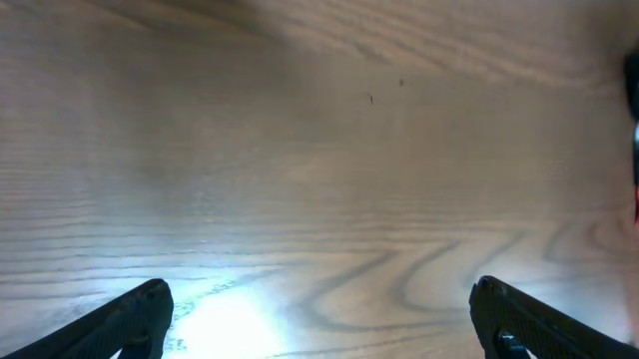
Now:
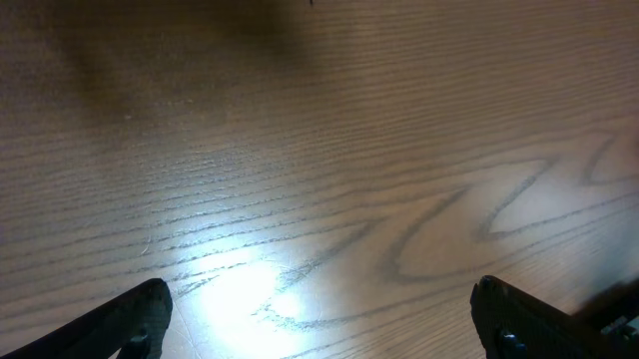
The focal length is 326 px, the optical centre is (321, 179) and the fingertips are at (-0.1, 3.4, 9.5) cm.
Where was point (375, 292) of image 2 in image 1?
[386, 311]
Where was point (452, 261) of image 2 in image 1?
[444, 299]
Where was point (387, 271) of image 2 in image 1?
[397, 295]
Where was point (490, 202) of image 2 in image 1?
[474, 258]
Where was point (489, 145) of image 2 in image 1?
[475, 213]
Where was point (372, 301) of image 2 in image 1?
[383, 318]
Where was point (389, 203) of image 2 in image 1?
[403, 241]
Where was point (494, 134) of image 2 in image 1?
[478, 206]
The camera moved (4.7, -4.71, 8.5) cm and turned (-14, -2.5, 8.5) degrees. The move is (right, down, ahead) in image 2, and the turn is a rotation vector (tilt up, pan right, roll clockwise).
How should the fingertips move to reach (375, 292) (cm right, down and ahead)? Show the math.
Same point in image 1: (386, 311)
Lens distortion: small
Corrected for the turn = (386, 311) rotated by (14, 2.5, -8.5) degrees = (409, 215)
Shift in y = 215 - 292 = -77 px
Pixels from centre = 215 - 179 = 36 px
Depth = (focal length · move down - pixels from centre · move ahead) / shift = (326 · (-4.71) - 36 · 8.5) / (-77) = (-1535.46 - 306) / (-77) = -1841.46 / (-77) = 23.9 cm
Right of the camera = (x - centre x) · depth / focal length = (375 - 321) · 23.9 / 326 = 4.0 cm
Down from the camera = (y - centre y) · depth / focal length = (292 - 179) · 23.9 / 326 = 8.3 cm
Offset = (right, down, depth) - fingertips = (4.0, 8.3, 23.9) - (-0.1, 3.4, 9.5) = (4.1, 4.9, 14.4) cm
Would closing now pinch that exact spot? no
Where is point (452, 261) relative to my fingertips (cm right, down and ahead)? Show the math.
Same point in image 1: (444, 299)
Lens distortion: small
Corrected for the turn = (444, 299) rotated by (14, 2.5, -8.5) degrees = (464, 197)
Shift in y = 197 - 261 = -64 px
Pixels from centre = 197 - 179 = 18 px
Depth = (focal length · move down - pixels from centre · move ahead) / shift = (326 · (-4.71) - 18 · 8.5) / (-64) = (-1535.46 - 153) / (-64) = -1688.46 / (-64) = 26.4 cm
Right of the camera = (x - centre x) · depth / focal length = (452 - 321) · 26.4 / 326 = 10.6 cm
Down from the camera = (y - centre y) · depth / focal length = (261 - 179) · 26.4 / 326 = 6.6 cm
Offset = (right, down, depth) - fingertips = (10.6, 6.6, 26.4) - (-0.1, 3.4, 9.5) = (10.7, 3.2, 16.9) cm
Would closing now pinch that exact spot? no
